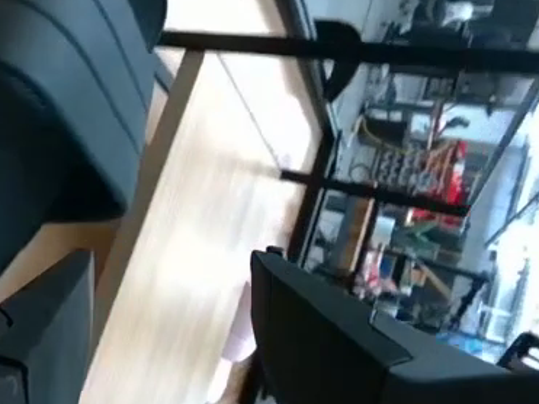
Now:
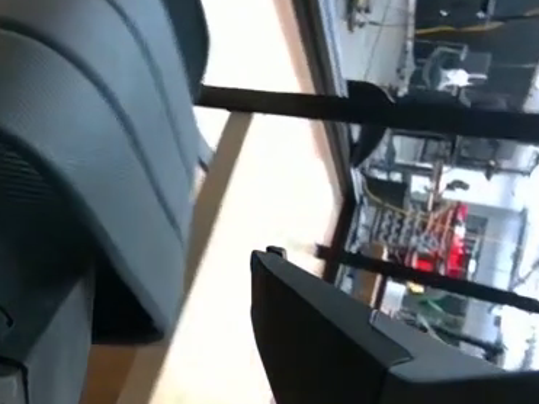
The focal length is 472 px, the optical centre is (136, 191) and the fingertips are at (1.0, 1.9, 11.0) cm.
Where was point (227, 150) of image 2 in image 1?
[184, 82]
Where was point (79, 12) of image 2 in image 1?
out of view
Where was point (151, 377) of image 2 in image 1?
[123, 263]
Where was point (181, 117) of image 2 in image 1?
[134, 54]
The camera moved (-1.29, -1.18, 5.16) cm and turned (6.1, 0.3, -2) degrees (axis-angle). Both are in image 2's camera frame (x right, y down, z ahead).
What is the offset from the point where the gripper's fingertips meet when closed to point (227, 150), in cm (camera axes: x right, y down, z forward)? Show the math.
Match in image 1: (184, 82)
Lens distortion: small
With the camera's turn undone = (184, 82) rotated by (-6.1, -0.3, 2) degrees = (183, 136)
Shift in x = 183 - 227 = -44 px
Pixels from centre = 183 - 136 = 47 px
Depth = (focal length * move right - pixels from centre * move ahead) / shift = (472 * (-1.29) - 47 * 5.16) / (-44) = (-608.88 - 242.52) / (-44) = -851.4 / (-44) = 19.3 cm
Right of the camera = (x - centre x) * depth / focal length = (227 - 136) * 19.3 / 472 = 3.7 cm
Down from the camera = (y - centre y) * depth / focal length = (150 - 191) * 19.3 / 472 = -1.7 cm
Offset = (right, down, depth) - fingertips = (3.7, -1.7, 19.3) - (1.0, 1.9, 11.0) = (2.7, -3.6, 8.3) cm
Is that point where the fingertips would close? no
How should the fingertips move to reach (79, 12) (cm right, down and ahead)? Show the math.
Match in image 1: out of view, so can't triangulate
Depth by eye: about 9.6 cm
Right of the camera = (x - centre x) * depth / focal length = (79 - 136) * 9.6 / 472 = -1.2 cm
Down from the camera = (y - centre y) * depth / focal length = (12 - 191) * 9.6 / 472 = -3.6 cm
Offset = (right, down, depth) - fingertips = (-1.2, -3.6, 9.6) - (1.0, 1.9, 11.0) = (-2.2, -5.5, -1.4) cm
Is that point where the fingertips would close? no
